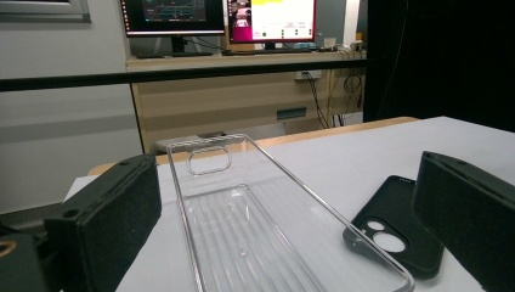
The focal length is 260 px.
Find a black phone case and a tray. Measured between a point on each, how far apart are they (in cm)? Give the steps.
Black phone case: pixel (386, 209), depth ≈ 30.2 cm
Tray: pixel (264, 228), depth ≈ 27.8 cm
Difference across the image ≈ 14.3 cm
Depth difference = 30.2 − 27.8 = 2.4 cm
Distance = √(difference across the image² + depth difference²) = √(14.3² + 2.4²) = 14.5 cm
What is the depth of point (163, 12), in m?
1.58
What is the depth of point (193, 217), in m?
0.30
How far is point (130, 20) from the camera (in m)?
1.53
